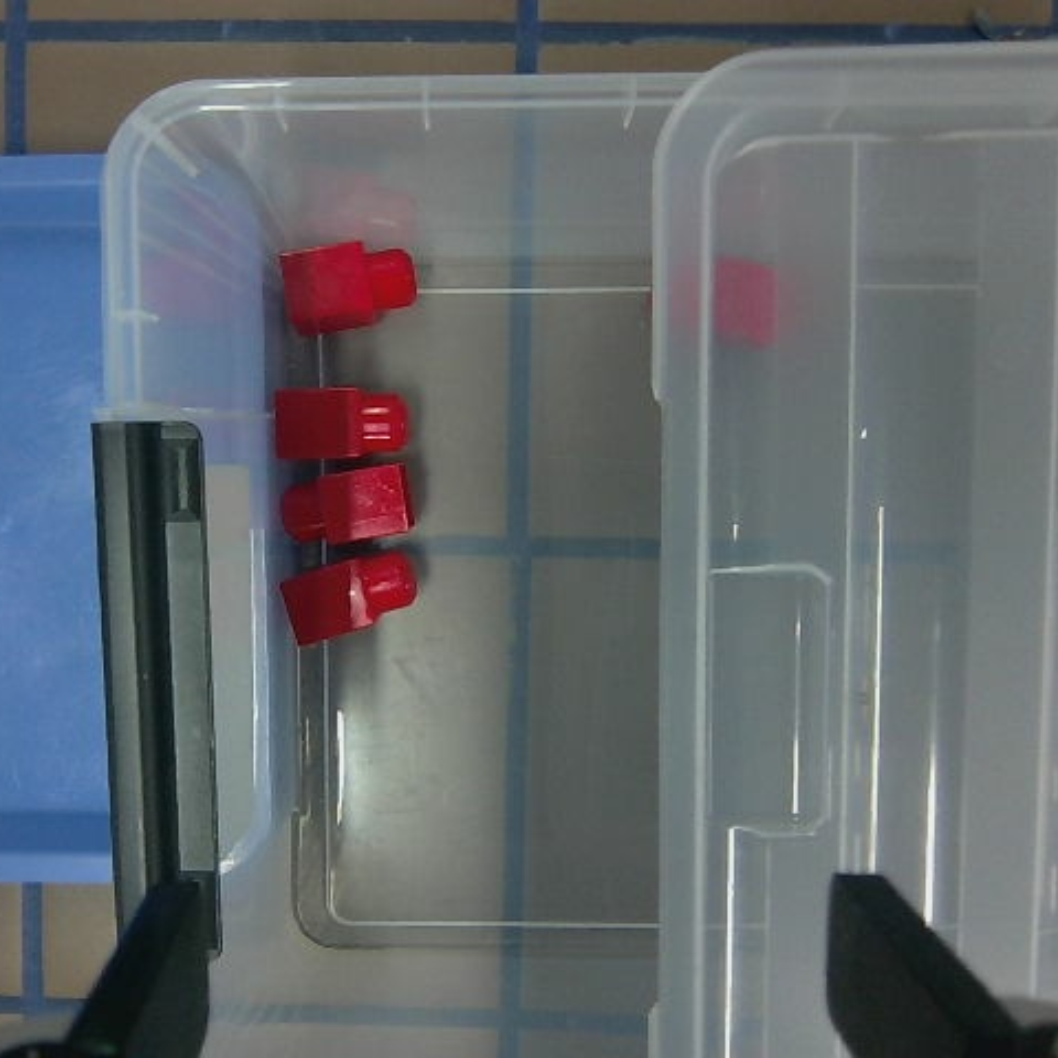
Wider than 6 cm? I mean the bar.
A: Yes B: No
B: No
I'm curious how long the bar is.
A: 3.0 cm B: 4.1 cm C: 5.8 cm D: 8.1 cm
C: 5.8 cm
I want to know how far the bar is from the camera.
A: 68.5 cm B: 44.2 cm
B: 44.2 cm
